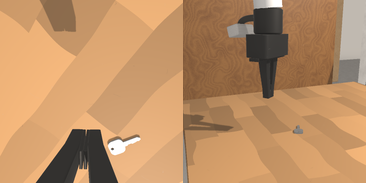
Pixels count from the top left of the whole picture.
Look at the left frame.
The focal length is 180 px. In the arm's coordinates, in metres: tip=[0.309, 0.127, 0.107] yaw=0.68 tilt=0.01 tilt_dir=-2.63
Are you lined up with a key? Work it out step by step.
Key: pixel (120, 145)
Spot straight below the gripper: (92, 103)
Gap right in the image ≈ 0.038 m
Gap up in the image ≈ -0.056 m
Image right, in the arm's axes = (cos(yaw), sin(yaw)) = (cos(0.68), sin(0.68)) = (0.778, 0.629)
Image up, in the arm's axes = (-sin(yaw), cos(yaw)) = (-0.629, 0.778)
Move = gap right × image right + gap up × image up = 0.038 × (0.778, 0.629) + (-0.056) × (-0.629, 0.778) = (0.065, -0.020) m
Goal = tip + move = (0.309, 0.127) + (0.065, -0.020) = (0.374, 0.107) m
Length of the move = √(0.065² + (-0.020)²) = 0.068 m
Lined up (within 0.02 m)? 0.068 ≥ 0.02, so no
